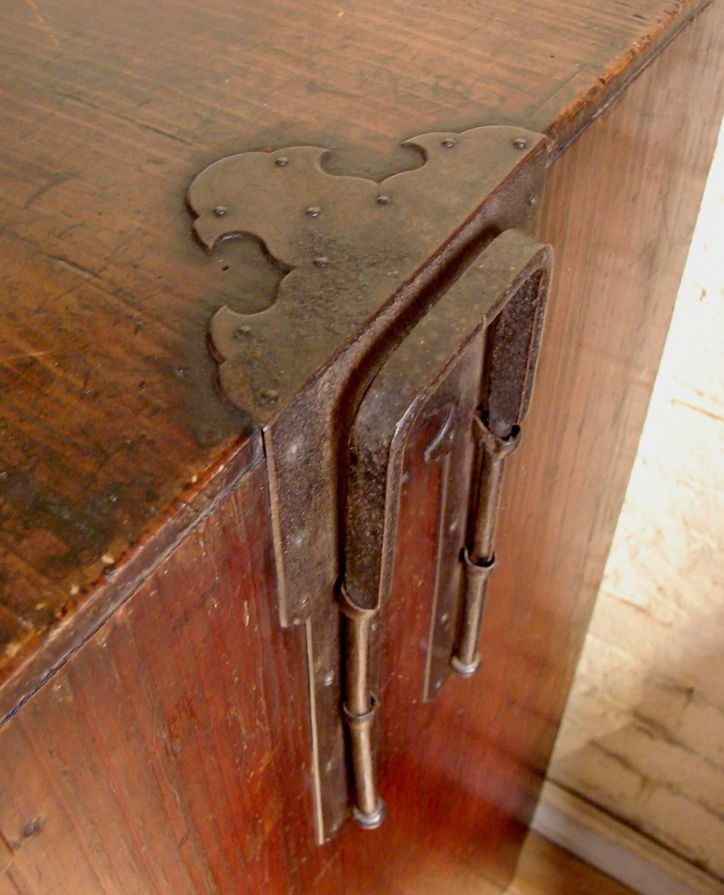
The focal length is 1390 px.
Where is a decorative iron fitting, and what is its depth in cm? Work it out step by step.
Pixel: (365, 384)
Opposite edges: (328, 836), (414, 138)
Apparent span = √((414 − 328)² + (836 − 138)²) = 703 px
True span ≈ 25.0 cm
Depth = focal length × true span ÷ apparent span = 1390 × 25.0 ÷ 703 = 49.4 cm
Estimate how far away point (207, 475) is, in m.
0.428
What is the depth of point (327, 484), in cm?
48.6
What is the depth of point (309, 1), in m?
0.623
